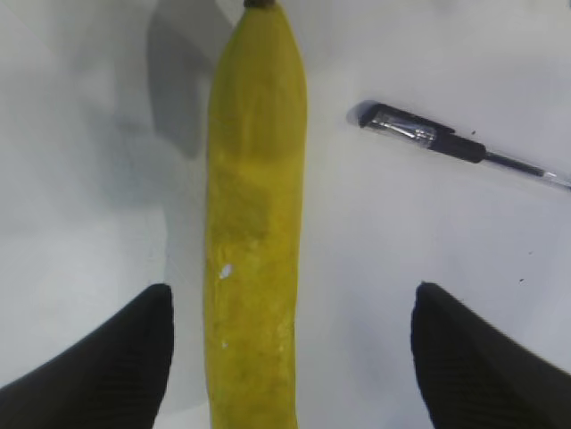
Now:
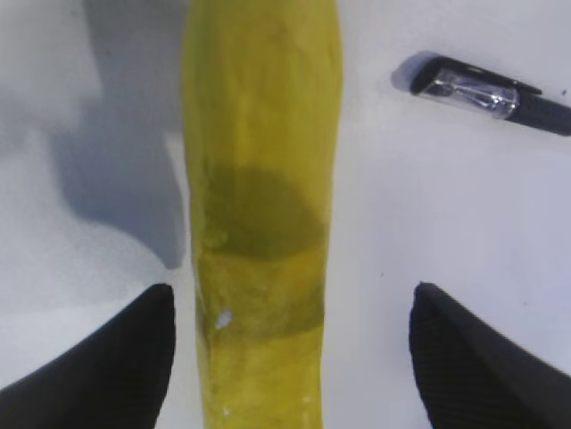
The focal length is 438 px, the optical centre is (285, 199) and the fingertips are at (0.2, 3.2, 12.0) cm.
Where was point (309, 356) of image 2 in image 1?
[286, 305]
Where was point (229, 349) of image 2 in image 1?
[228, 295]
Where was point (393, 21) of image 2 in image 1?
[345, 79]
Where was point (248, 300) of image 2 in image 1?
[243, 257]
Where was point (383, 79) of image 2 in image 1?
[339, 118]
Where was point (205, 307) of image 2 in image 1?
[213, 258]
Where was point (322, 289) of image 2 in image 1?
[296, 256]
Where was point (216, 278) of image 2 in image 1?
[221, 239]
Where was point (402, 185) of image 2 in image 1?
[356, 195]
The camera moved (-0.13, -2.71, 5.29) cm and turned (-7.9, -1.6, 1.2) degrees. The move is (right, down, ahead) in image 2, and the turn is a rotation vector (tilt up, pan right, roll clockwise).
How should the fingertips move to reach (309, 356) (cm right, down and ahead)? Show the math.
In image 1: (286, 305)
Lens distortion: small
Corrected for the turn = (286, 305) rotated by (7.9, 1.6, -1.2) degrees = (300, 243)
Parallax in y = 243 - 356 = -113 px
Pixels from centre = 243 - 199 = 44 px
Depth = (focal length · move down - pixels from centre · move ahead) / parallax = (438 · (-2.71) - 44 · 5.29) / (-113) = (-1186.98 - 232.76) / (-113) = -1419.74 / (-113) = 12.6 cm
Right of the camera = (x - centre x) · depth / focal length = (309 - 285) · 12.6 / 438 = 0.7 cm
Down from the camera = (y - centre y) · depth / focal length = (356 - 199) · 12.6 / 438 = 4.5 cm
Offset = (right, down, depth) - fingertips = (0.7, 4.5, 12.6) - (0.2, 3.2, 12.0) = (0.5, 1.3, 0.6) cm
Between the fingers? maybe
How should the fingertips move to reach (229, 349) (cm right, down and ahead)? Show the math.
In image 1: (228, 295)
Lens distortion: small
Corrected for the turn = (228, 295) rotated by (7.9, 1.6, -1.2) degrees = (243, 234)
Parallax in y = 234 - 349 = -115 px
Pixels from centre = 234 - 199 = 35 px
Depth = (focal length · move down - pixels from centre · move ahead) / parallax = (438 · (-2.71) - 35 · 5.29) / (-115) = (-1186.98 - 185.15) / (-115) = -1372.13 / (-115) = 11.9 cm
Right of the camera = (x - centre x) · depth / focal length = (229 - 285) · 11.9 / 438 = -1.5 cm
Down from the camera = (y - centre y) · depth / focal length = (349 - 199) · 11.9 / 438 = 4.1 cm
Offset = (right, down, depth) - fingertips = (-1.5, 4.1, 11.9) - (0.2, 3.2, 12.0) = (-1.7, 0.9, -0.1) cm
Between the fingers? yes
